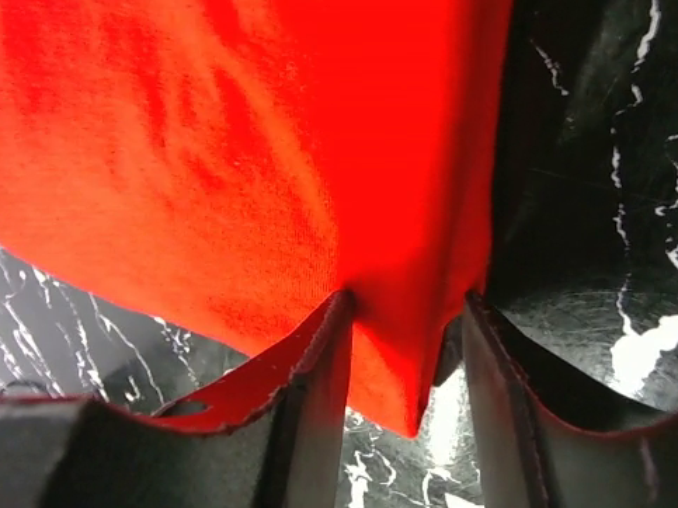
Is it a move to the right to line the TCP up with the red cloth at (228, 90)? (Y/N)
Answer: N
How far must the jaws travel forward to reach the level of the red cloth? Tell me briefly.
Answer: About 4.1 cm.
